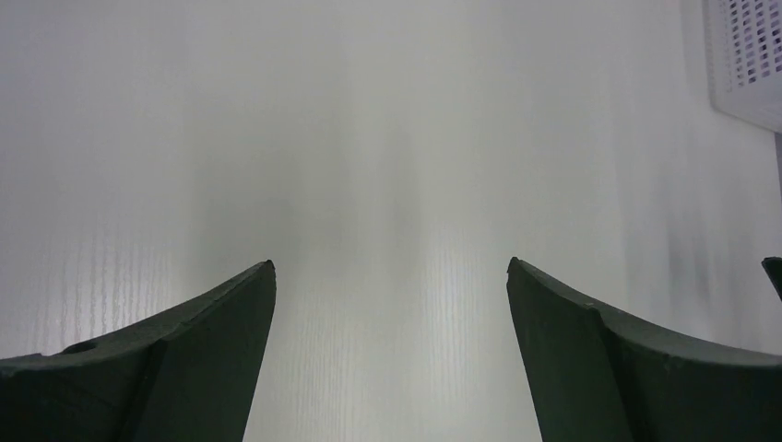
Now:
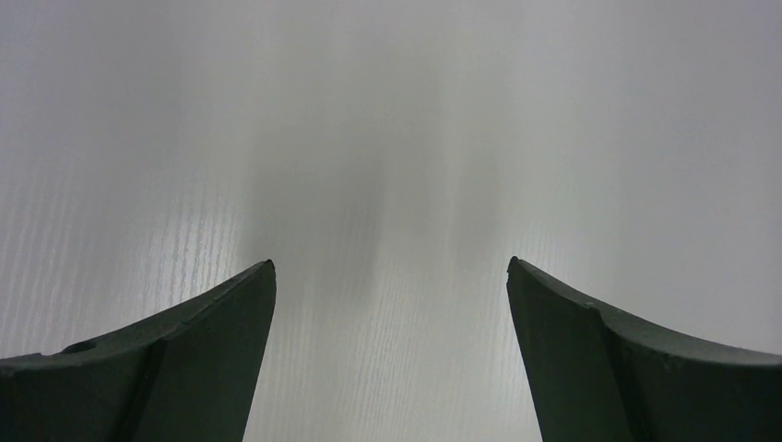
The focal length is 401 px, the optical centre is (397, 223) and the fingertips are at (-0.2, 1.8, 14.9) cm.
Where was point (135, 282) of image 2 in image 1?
[50, 310]
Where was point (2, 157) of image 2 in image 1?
out of view
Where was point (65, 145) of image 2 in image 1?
out of view
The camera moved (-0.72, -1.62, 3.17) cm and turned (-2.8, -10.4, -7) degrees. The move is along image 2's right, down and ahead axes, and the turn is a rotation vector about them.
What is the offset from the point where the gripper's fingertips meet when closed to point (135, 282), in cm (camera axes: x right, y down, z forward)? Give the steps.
Same point in image 1: (50, 310)
Lens distortion: small
Corrected for the turn = (50, 310) rotated by (2.8, 10.4, 7) degrees = (157, 247)
Disparity in y = 247 - 282 = -35 px
Pixels from centre = 247 - 223 = 24 px
Depth = (focal length · move down - pixels from centre · move ahead) / disparity = (401 · (-1.62) - 24 · 3.17) / (-35) = (-649.62 - 76.08) / (-35) = -725.7 / (-35) = 20.7 cm
Right of the camera ≈ -13.7 cm
Down from the camera ≈ 3.1 cm
From the fingertips = (right, down, depth) - fingertips = (-13.7, 3.1, 20.7) - (-0.2, 1.8, 14.9) = (-13.5, 1.3, 5.8) cm
If I closed now, would that point be between the fingertips? no
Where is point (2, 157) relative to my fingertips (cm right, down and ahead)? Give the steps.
Same point in image 1: out of view, so can't triangulate
Depth by eye ≈ 18.9 cm
Right of the camera ≈ -18.8 cm
Down from the camera ≈ -3.1 cm
From the fingertips = (right, down, depth) - fingertips = (-18.8, -3.1, 18.9) - (-0.2, 1.8, 14.9) = (-18.6, -4.9, 4.0) cm
If I closed now, would that point be between the fingertips? no
